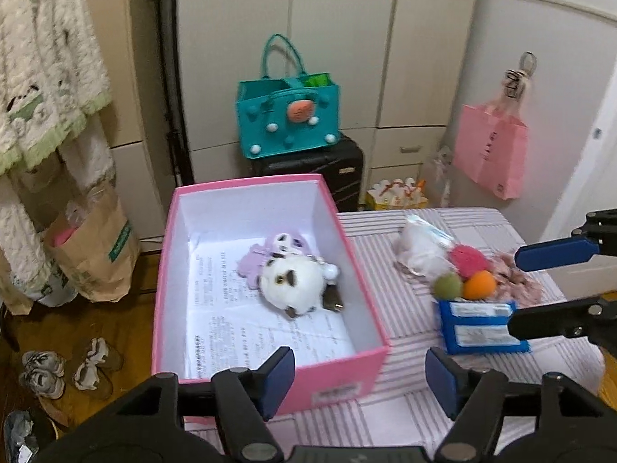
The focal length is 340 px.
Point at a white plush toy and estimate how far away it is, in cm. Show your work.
Position in the image: (293, 282)
Edge pixels: (264, 265), (322, 296)
Span in the image = √((322 - 264)² + (296 - 265)²) = 66 px
Actual span ≈ 7.8 cm
Depth = focal length × actual span / span in the image = 340 × 7.8 / 66 = 40.2 cm
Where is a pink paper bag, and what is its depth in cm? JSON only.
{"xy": [490, 151], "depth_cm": 106.3}
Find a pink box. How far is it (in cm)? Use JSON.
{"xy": [212, 325], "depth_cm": 39.4}
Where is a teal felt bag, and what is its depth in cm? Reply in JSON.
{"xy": [283, 116], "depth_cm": 86.6}
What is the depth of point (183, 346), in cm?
35.3
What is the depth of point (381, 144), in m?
1.31
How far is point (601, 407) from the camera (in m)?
0.06
